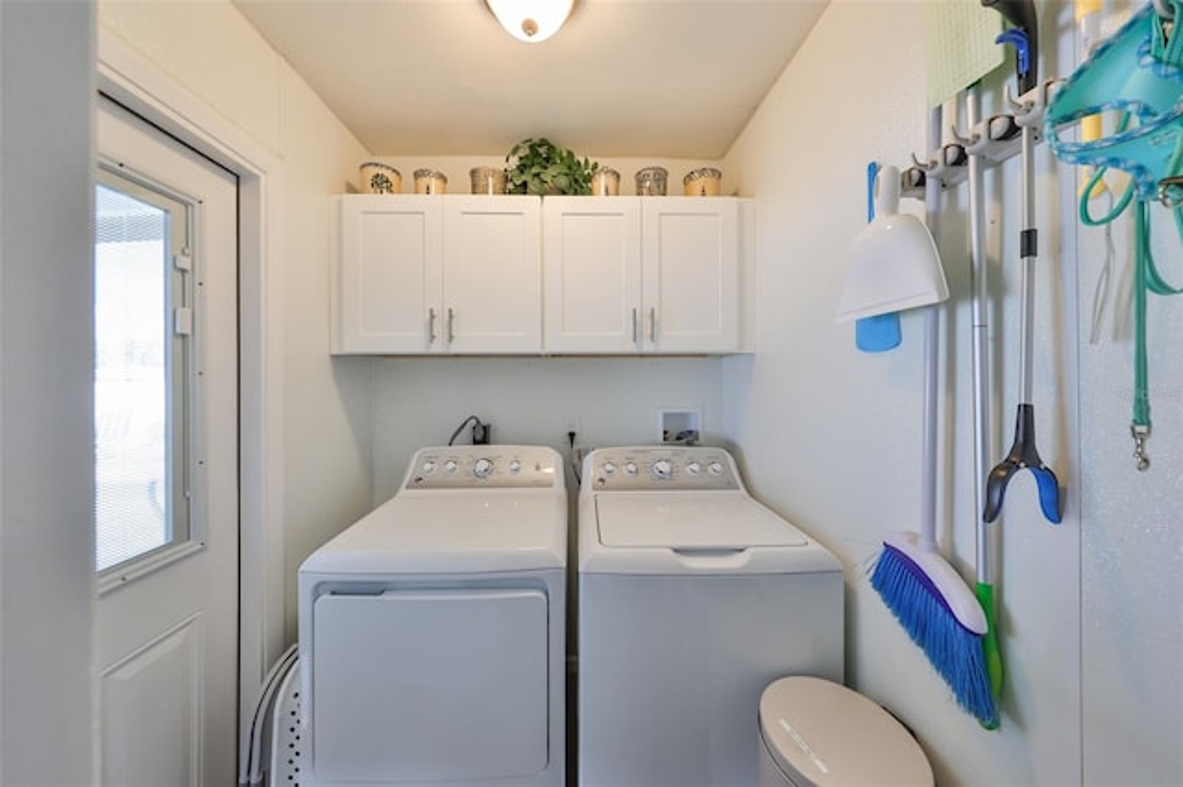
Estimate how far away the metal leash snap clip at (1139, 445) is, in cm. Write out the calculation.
Edges: (1140, 424), (1140, 472)
Actual size ≈ 5.8 cm
Size in pixels = 472 − 424 = 48 px
Focal length ≈ 430 px
Depth = focal length × actual size ÷ size in pixels = 430 × 5.8 ÷ 48 = 52.0 cm
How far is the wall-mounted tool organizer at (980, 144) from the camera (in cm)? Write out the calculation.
Edges: (901, 180), (1060, 84)
Actual size ≈ 31.0 cm
Size in pixels = √((1060 − 901)² + (180 − 84)²) = 186 px
Depth = focal length × actual size ÷ size in pixels = 430 × 31.0 ÷ 186 = 71.7 cm
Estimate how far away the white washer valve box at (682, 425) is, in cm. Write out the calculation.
Edges: (660, 427), (700, 427)
Actual size ≈ 19.6 cm
Size in pixels = 700 − 660 = 40 px
Depth = focal length × actual size ÷ size in pixels = 430 × 19.6 ÷ 40 = 210.7 cm
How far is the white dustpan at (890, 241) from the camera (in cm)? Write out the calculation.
Edges: (892, 166), (892, 313)
Actual size ≈ 28.7 cm
Size in pixels = 313 − 166 = 147 px
Depth = focal length × actual size ÷ size in pixels = 430 × 28.7 ÷ 147 = 84.0 cm
